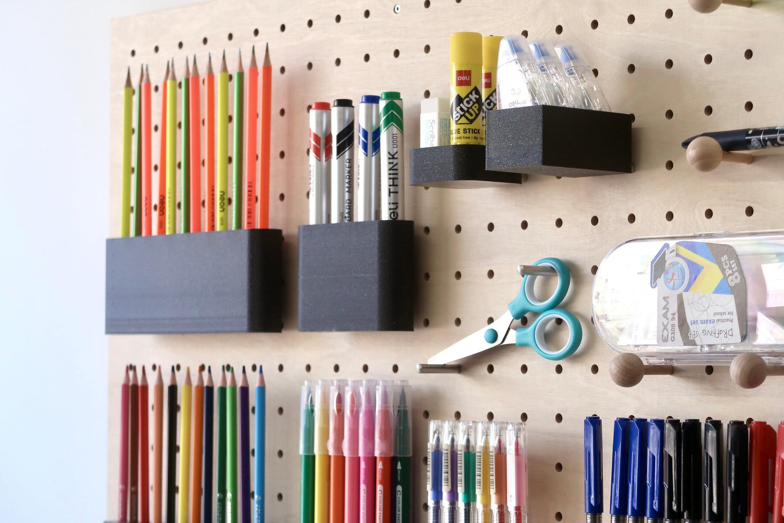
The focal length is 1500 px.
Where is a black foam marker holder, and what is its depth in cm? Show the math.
Position in the image: (195, 282)
Edges: (106, 288), (281, 277)
Span in the image = √((281 - 106)² + (288 - 277)²) = 175 px
Physical span ≈ 12.8 cm
Distance = focal length · physical span / span in the image = 1500 · 12.8 / 175 = 109.7 cm
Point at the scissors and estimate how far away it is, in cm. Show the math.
Position in the image: (517, 313)
Edges: (429, 363), (568, 289)
Span in the image = √((568 - 429)² + (363 - 289)²) = 157 px
Physical span ≈ 10.0 cm
Distance = focal length · physical span / span in the image = 1500 · 10.0 / 157 = 95.5 cm
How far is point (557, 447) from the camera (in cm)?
95.1
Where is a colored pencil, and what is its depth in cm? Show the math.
Position in the image: (265, 143)
Edges: (262, 228), (268, 44)
Span in the image = √((268 - 262)² + (228 - 44)²) = 184 px
Physical span ≈ 13.1 cm
Distance = focal length · physical span / span in the image = 1500 · 13.1 / 184 = 106.8 cm
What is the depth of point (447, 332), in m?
1.000
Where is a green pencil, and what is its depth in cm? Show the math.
Position in the image: (237, 145)
Edges: (236, 228), (241, 53)
Span in the image = √((241 - 236)² + (228 - 53)²) = 175 px
Physical span ≈ 12.6 cm
Distance = focal length · physical span / span in the image = 1500 · 12.6 / 175 = 108.0 cm
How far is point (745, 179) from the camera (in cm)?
88.7
